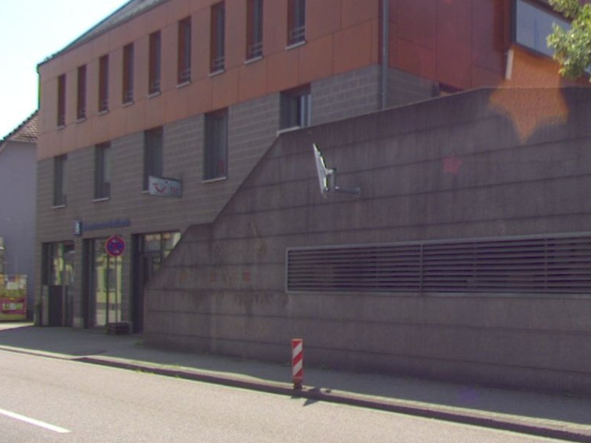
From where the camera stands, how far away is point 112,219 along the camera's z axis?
25.3m

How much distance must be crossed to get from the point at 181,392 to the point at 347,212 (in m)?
3.93

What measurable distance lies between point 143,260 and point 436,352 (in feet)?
48.7

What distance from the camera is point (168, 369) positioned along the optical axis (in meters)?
14.2

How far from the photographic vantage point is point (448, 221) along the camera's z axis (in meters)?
11.1

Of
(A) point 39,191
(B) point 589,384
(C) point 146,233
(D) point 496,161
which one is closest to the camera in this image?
(B) point 589,384

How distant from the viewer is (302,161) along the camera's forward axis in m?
14.1

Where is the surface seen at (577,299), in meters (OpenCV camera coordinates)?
(3.60, 0.96, 9.16)

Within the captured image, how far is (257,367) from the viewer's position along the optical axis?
13825 mm

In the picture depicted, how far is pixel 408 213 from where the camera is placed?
38.6 ft

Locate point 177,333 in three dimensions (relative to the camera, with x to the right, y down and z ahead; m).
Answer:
(-2.53, 2.42, 17.44)

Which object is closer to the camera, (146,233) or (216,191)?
(216,191)

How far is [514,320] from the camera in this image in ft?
32.6

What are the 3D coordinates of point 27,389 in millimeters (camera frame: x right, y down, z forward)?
(-3882, 2447, 12072)

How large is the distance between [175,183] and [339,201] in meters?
9.55

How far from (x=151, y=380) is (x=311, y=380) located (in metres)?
3.11

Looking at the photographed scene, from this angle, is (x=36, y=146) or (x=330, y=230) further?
(x=36, y=146)

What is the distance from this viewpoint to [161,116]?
2317cm

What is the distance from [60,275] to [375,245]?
1931 centimetres

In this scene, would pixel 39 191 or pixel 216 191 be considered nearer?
pixel 216 191

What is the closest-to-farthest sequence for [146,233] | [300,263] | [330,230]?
[330,230] → [300,263] → [146,233]

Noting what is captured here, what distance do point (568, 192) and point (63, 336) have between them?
1882cm

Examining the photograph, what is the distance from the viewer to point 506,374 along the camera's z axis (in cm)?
1002
